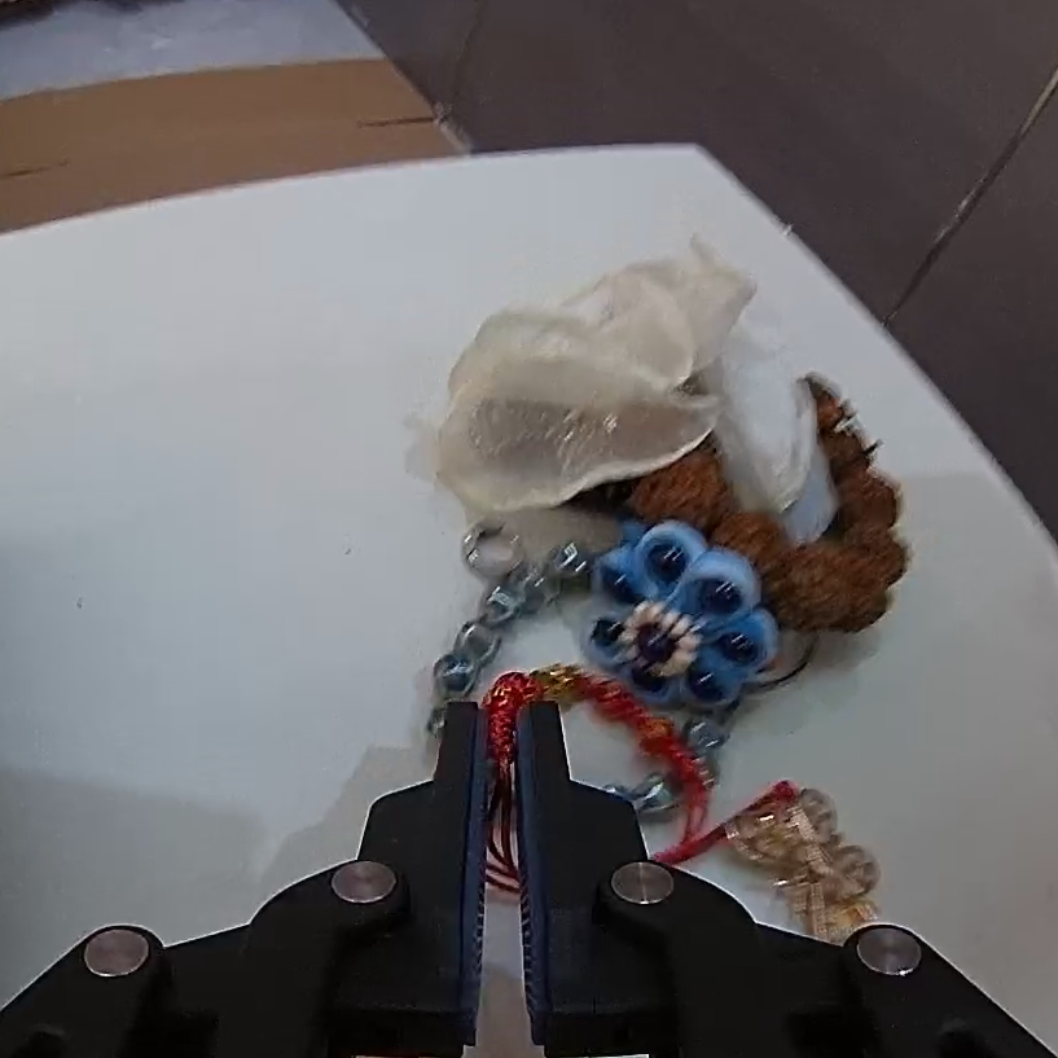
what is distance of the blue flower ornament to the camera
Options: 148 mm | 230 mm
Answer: 148 mm
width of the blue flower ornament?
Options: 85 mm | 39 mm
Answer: 39 mm
